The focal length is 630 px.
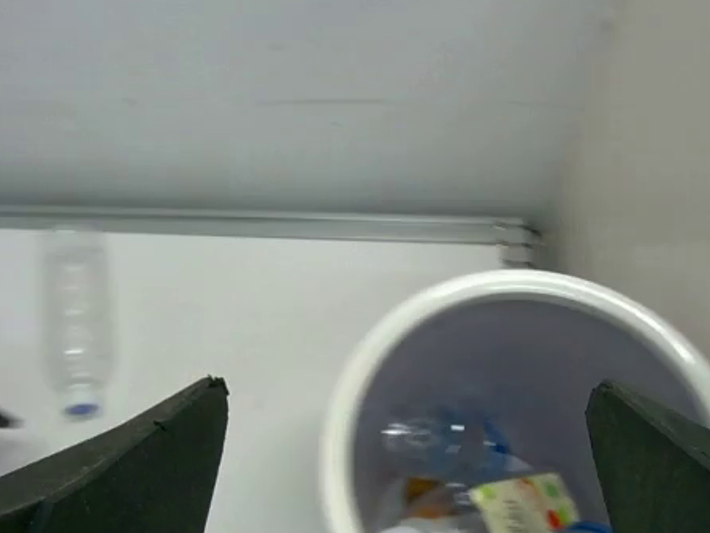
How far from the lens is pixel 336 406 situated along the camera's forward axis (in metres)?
0.36

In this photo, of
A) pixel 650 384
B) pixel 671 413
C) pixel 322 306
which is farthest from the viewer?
pixel 322 306

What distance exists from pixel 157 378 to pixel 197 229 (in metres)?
0.20

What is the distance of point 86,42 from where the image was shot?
649mm

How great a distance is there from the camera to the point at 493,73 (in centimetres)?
64.3

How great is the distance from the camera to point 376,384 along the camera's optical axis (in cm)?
38.8

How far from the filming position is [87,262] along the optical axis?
737mm

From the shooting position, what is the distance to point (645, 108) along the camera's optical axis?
1.735 feet

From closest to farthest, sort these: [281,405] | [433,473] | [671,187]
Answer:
[433,473] → [671,187] → [281,405]

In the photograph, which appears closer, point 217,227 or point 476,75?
point 476,75

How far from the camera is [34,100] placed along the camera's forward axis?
2.321 ft

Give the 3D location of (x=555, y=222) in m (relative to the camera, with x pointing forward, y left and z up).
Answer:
(0.781, -0.257, 0.056)

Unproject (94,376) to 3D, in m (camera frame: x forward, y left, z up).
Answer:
(0.661, 0.266, -0.114)

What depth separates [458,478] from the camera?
445 mm

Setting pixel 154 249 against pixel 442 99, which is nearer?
pixel 442 99

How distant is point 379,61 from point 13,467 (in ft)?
1.74

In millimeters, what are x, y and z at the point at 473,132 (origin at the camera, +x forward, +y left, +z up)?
(703, -134, 151)

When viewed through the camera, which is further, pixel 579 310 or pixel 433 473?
pixel 433 473

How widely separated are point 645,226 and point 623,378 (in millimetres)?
175

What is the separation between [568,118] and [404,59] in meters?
0.20

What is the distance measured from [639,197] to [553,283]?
0.20m

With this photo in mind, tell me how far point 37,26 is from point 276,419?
444 millimetres

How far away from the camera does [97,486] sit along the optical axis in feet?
0.30
